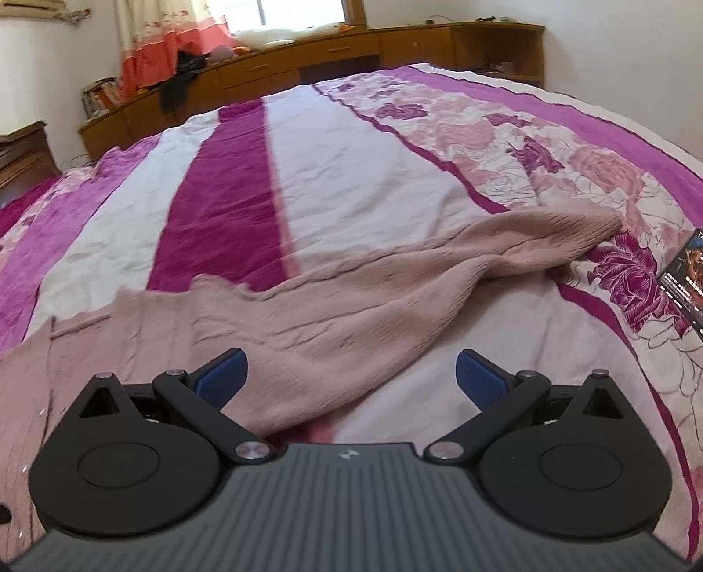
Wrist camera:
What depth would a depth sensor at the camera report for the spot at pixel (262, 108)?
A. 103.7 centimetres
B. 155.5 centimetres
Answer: A. 103.7 centimetres
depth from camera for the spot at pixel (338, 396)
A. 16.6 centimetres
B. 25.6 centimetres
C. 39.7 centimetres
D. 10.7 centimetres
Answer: A. 16.6 centimetres
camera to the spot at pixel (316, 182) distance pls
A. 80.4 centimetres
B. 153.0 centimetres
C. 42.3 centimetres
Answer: C. 42.3 centimetres
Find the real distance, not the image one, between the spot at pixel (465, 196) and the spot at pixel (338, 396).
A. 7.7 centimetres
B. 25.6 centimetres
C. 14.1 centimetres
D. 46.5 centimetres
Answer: B. 25.6 centimetres
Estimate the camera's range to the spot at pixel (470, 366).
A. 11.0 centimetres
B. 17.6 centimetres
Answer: A. 11.0 centimetres
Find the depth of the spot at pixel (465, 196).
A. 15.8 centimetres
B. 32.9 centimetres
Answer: B. 32.9 centimetres
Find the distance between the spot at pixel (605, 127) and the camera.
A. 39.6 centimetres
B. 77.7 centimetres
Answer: A. 39.6 centimetres
